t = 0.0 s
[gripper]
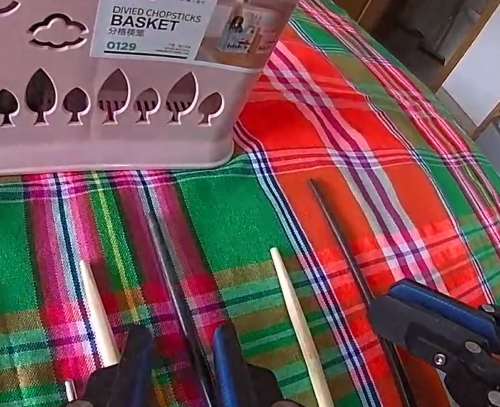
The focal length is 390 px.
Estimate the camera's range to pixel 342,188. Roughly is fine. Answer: roughly 21 cm
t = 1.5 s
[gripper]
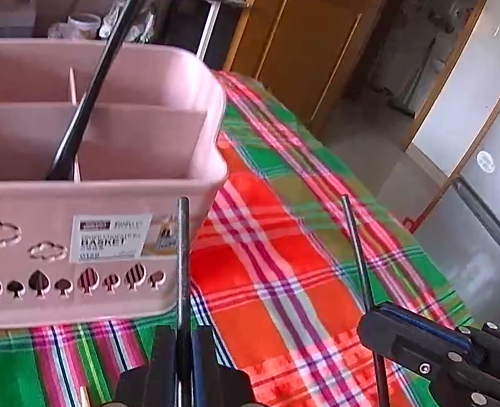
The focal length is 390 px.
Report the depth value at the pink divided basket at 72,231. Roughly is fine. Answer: roughly 16 cm
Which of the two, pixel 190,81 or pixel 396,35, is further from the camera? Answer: pixel 396,35
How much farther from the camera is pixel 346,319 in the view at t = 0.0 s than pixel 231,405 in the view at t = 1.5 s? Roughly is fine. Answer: 8 cm
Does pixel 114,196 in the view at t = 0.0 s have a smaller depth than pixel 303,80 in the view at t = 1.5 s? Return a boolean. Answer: true
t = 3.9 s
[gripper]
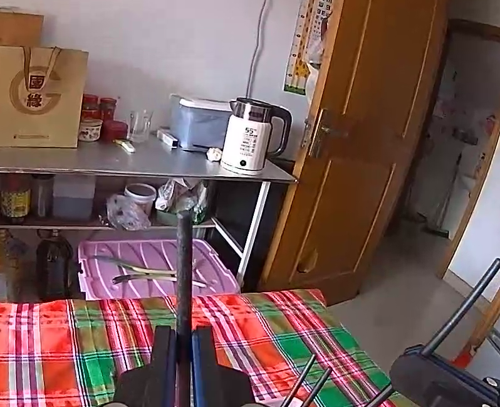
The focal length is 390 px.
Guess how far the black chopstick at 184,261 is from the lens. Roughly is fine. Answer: roughly 12 cm
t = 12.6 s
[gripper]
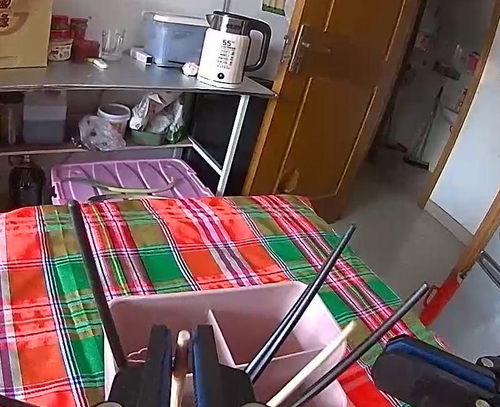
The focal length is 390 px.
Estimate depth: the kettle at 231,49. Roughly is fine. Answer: roughly 112 cm
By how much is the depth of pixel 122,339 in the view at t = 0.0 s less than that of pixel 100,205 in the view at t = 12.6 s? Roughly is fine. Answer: 39 cm
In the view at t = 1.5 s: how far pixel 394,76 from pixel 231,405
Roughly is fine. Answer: roughly 392 cm
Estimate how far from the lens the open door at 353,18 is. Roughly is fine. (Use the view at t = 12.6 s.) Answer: roughly 135 cm
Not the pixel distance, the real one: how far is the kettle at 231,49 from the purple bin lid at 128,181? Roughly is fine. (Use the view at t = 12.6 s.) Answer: roughly 58 cm
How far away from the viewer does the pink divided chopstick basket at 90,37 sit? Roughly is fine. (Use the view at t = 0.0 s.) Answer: roughly 11 cm
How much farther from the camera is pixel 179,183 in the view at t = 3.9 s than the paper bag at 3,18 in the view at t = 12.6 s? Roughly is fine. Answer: 57 cm
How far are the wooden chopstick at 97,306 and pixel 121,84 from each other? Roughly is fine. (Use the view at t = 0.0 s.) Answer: roughly 8 cm
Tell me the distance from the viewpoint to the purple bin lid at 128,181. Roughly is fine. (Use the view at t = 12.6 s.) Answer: roughly 131 cm
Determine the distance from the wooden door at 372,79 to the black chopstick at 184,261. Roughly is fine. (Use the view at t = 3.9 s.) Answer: roughly 150 cm
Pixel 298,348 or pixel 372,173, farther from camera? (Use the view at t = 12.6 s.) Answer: pixel 372,173
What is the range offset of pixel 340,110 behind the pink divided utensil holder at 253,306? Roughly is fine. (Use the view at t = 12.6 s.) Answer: roughly 136 cm
